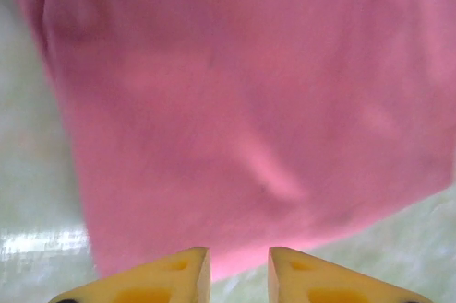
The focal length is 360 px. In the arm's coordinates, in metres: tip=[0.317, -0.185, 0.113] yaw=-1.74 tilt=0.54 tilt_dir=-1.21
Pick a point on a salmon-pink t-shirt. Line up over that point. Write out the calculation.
Salmon-pink t-shirt: at (253, 74)
Spot straight below the gripper: (146, 142)
Offset right in the picture ≈ 0.061 m
Offset up in the picture ≈ 0.033 m
Picture right, in the arm's axes = (cos(yaw), sin(yaw)) = (cos(-1.74), sin(-1.74)) = (-0.168, -0.986)
Picture up, in the arm's axes = (-sin(yaw), cos(yaw)) = (0.986, -0.168)
Move = offset right × picture right + offset up × picture up = 0.061 × (-0.168, -0.986) + 0.033 × (0.986, -0.168) = (0.022, -0.066) m
Target = tip + move = (0.317, -0.185) + (0.022, -0.066) = (0.339, -0.251) m
Length of the move = √(0.022² + (-0.066)²) = 0.070 m
Lined up before the move (within 0.02 m)? 0.070 ≥ 0.02, so no
